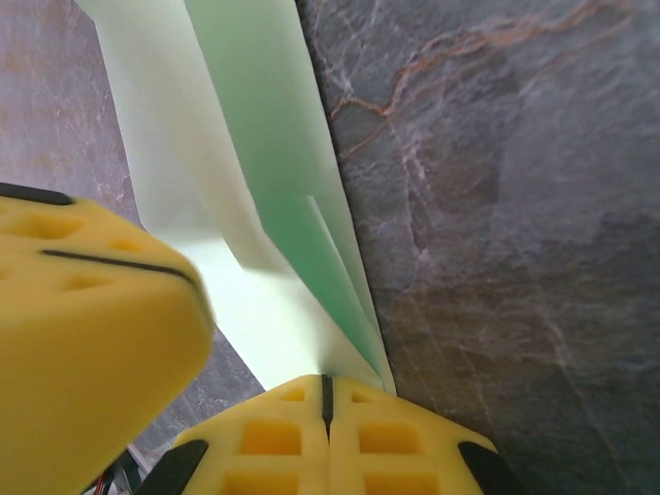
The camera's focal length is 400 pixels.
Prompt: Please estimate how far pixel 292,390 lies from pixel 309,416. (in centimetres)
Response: 1

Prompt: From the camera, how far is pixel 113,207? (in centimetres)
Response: 18

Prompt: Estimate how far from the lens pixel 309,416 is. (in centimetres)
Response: 7

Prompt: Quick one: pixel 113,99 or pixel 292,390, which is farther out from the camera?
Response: pixel 113,99

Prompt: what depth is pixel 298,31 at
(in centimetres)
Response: 7

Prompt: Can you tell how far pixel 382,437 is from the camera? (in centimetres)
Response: 7

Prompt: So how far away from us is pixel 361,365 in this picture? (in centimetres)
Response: 8

